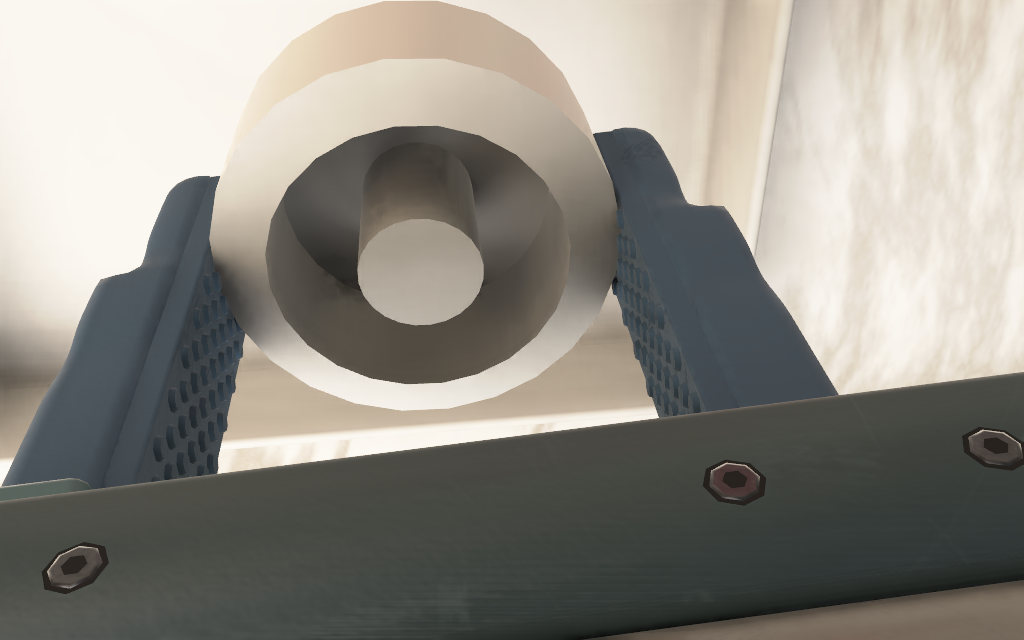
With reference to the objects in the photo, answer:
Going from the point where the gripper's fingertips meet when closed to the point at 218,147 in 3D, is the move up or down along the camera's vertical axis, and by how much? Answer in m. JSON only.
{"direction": "up", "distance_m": 0.029}

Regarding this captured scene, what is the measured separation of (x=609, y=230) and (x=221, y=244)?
0.184ft

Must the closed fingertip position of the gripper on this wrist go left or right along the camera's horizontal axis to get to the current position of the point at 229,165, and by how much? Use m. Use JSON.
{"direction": "left", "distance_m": 0.023}

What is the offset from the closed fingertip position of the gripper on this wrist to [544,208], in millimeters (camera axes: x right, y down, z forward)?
(21, 1, -3)

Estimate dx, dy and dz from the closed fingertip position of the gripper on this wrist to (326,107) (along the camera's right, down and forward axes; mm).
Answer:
(-9, -8, -39)

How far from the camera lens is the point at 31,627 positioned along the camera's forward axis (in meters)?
0.066

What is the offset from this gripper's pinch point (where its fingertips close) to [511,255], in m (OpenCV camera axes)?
(0.016, 0.009, 0.002)

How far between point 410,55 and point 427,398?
5.6 cm

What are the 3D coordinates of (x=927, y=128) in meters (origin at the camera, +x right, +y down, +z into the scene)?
(0.129, -0.059, 0.291)

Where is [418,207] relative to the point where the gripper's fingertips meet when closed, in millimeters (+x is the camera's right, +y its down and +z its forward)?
(3, 4, -30)

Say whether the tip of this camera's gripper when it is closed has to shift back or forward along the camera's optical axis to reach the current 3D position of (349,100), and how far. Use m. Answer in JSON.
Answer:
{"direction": "back", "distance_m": 0.039}

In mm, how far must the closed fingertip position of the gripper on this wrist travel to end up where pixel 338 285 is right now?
20

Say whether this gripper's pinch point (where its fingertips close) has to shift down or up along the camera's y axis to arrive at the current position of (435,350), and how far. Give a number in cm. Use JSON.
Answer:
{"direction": "down", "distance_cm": 2.5}

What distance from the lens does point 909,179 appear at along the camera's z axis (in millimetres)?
301

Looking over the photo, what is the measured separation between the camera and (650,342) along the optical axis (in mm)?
123

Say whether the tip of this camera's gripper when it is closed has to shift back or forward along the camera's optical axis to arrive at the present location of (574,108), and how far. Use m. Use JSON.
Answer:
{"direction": "back", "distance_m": 0.025}

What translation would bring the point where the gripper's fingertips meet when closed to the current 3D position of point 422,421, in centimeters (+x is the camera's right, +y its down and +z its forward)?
(-1.1, 5.0, 12.0)

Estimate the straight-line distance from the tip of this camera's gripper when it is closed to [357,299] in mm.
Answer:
20

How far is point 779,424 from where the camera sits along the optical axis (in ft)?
0.254
